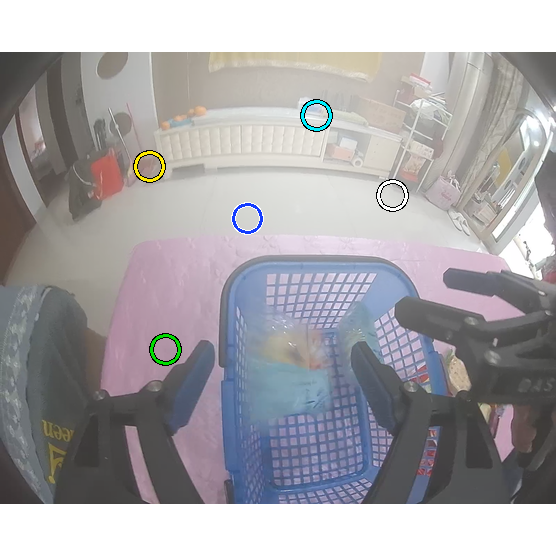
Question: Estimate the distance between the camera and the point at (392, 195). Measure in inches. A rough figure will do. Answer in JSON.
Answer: {"value_in": 44}

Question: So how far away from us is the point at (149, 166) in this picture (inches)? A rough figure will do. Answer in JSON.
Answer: {"value_in": 45}

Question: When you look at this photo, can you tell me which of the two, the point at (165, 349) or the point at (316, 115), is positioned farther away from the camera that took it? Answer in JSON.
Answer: {"value": "point at (316, 115)"}

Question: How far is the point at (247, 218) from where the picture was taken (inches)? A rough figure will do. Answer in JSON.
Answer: {"value_in": 34}

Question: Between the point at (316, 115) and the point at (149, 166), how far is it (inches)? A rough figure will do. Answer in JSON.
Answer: {"value_in": 47}

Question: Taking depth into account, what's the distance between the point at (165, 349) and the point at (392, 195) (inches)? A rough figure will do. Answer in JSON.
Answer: {"value_in": 55}

